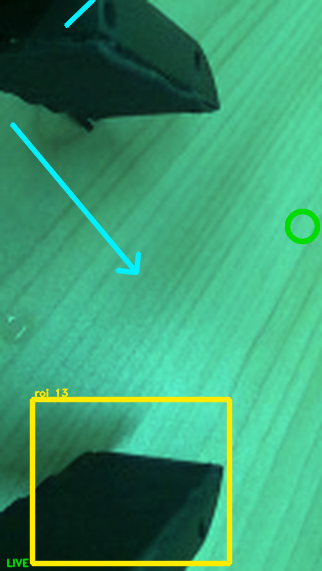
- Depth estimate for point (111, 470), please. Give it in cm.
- around 9.3 cm
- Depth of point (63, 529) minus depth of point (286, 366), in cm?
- around -5.0 cm
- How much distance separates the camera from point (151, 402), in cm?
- around 11.6 cm
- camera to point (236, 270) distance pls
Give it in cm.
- around 12.2 cm
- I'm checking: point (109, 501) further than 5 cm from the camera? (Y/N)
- Y
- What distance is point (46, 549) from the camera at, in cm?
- around 7.6 cm
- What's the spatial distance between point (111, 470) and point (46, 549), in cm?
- around 1.9 cm
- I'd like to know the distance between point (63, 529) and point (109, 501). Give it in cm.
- around 0.7 cm
